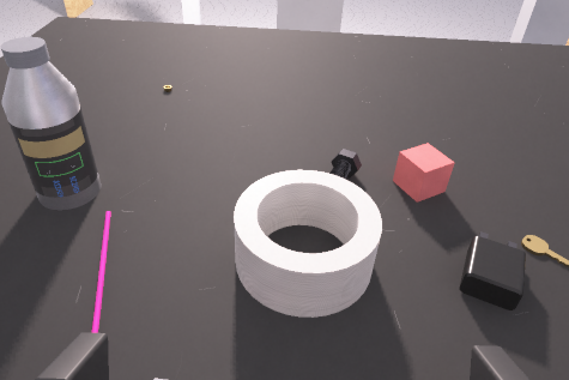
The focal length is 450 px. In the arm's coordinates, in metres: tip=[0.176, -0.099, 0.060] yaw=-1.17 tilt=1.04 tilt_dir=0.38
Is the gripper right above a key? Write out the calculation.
Key: pixel (543, 248)
Spot straight below the gripper: below the picture
Error right in the picture ≈ 0.216 m
Error up in the picture ≈ 0.196 m
Picture right, in the arm's axes = (cos(yaw), sin(yaw)) = (cos(-1.17), sin(-1.17)) = (0.390, -0.921)
Picture up, in the arm's axes = (-sin(yaw), cos(yaw)) = (0.921, 0.390)
Move = error right × picture right + error up × picture up = 0.216 × (0.390, -0.921) + 0.196 × (0.921, 0.390) = (0.265, -0.122) m
Goal = tip + move = (0.176, -0.099) + (0.265, -0.122) = (0.441, -0.221) m
Distance to move = √(0.265² + (-0.122)²) = 0.292 m
Lined up (within 0.02 m)? 0.292 ≥ 0.02, so no
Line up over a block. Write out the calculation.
Block: pixel (423, 172)
Spot straight below the gripper: below the picture
Error right in the picture ≈ 0.121 m
Error up in the picture ≈ 0.253 m
Picture right, in the arm's axes = (cos(yaw), sin(yaw)) = (cos(-1.17), sin(-1.17)) = (0.390, -0.921)
Picture up, in the arm's axes = (-sin(yaw), cos(yaw)) = (0.921, 0.390)
Move = error right × picture right + error up × picture up = 0.121 × (0.390, -0.921) + 0.253 × (0.921, 0.390) = (0.280, -0.013) m
Goal = tip + move = (0.176, -0.099) + (0.280, -0.013) = (0.456, -0.112) m
Distance to move = √(0.280² + (-0.013)²) = 0.280 m
Already lined up (within 0.02 m)? 0.280 ≥ 0.02, so no
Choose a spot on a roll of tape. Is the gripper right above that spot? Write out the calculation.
Roll of tape: pixel (298, 272)
Spot straight below the gripper: below the picture
Error right in the picture ≈ 0.009 m
Error up in the picture ≈ 0.121 m
Picture right, in the arm's axes = (cos(yaw), sin(yaw)) = (cos(-1.17), sin(-1.17)) = (0.390, -0.921)
Picture up, in the arm's axes = (-sin(yaw), cos(yaw)) = (0.921, 0.390)
Move = error right × picture right + error up × picture up = 0.009 × (0.390, -0.921) + 0.121 × (0.921, 0.390) = (0.115, 0.039) m
Goal = tip + move = (0.176, -0.099) + (0.115, 0.039) = (0.291, -0.060) m
Distance to move = √(0.115² + 0.039²) = 0.121 m
Lined up (within 0.02 m)? 0.121 ≥ 0.02, so no
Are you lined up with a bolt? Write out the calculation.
Bolt: pixel (345, 164)
Spot straight below the gripper: below the picture
Error right in the picture ≈ 0.055 m
Error up in the picture ≈ 0.280 m
Picture right, in the arm's axes = (cos(yaw), sin(yaw)) = (cos(-1.17), sin(-1.17)) = (0.390, -0.921)
Picture up, in the arm's axes = (-sin(yaw), cos(yaw)) = (0.921, 0.390)
Move = error right × picture right + error up × picture up = 0.055 × (0.390, -0.921) + 0.280 × (0.921, 0.390) = (0.279, 0.059) m
Goal = tip + move = (0.176, -0.099) + (0.279, 0.059) = (0.455, -0.040) m
Distance to move = √(0.279² + 0.059²) = 0.285 m
Lined up (within 0.02 m)? 0.285 ≥ 0.02, so no
